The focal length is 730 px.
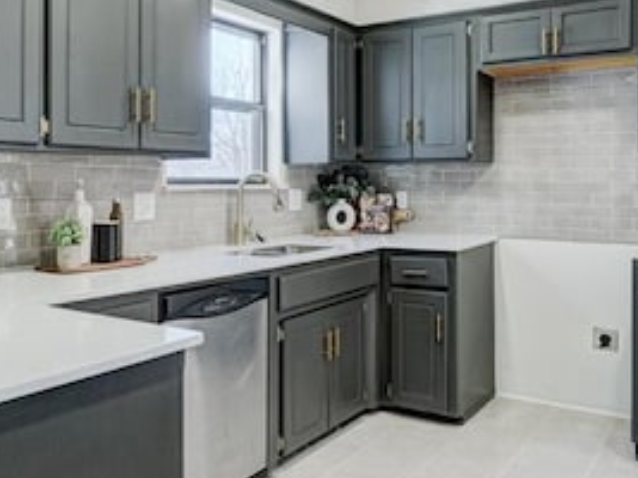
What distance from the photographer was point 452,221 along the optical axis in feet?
15.1

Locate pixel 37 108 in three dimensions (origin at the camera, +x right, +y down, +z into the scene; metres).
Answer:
(-0.98, -0.45, 2.44)

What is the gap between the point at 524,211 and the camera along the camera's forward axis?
437 centimetres

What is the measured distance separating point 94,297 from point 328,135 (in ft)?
7.57

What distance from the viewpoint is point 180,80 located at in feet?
10.1

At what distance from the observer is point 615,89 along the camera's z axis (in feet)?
13.3

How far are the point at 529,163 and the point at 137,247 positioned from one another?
2.37m

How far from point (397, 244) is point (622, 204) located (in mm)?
1275

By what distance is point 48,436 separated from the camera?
4.27 feet

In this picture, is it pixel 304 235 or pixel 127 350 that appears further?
pixel 304 235

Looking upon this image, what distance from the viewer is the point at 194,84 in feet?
10.4

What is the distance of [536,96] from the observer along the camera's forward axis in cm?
429

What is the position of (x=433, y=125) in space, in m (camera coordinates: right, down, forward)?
(0.67, -0.68, 4.30)

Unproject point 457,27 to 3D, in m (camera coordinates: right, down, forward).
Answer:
(0.80, -1.24, 4.19)

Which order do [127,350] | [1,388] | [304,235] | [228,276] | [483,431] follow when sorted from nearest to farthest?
1. [1,388]
2. [127,350]
3. [228,276]
4. [483,431]
5. [304,235]

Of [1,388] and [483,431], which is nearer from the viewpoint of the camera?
[1,388]

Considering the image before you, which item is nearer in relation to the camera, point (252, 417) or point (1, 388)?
point (1, 388)

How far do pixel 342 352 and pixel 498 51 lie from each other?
1.89 m

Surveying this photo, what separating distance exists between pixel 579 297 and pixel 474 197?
2.84 feet

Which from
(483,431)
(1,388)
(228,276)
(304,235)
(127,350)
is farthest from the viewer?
(304,235)

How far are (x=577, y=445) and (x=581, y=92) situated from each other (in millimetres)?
1931

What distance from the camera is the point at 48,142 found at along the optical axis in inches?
98.6

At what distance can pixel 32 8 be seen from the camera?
94.5 inches
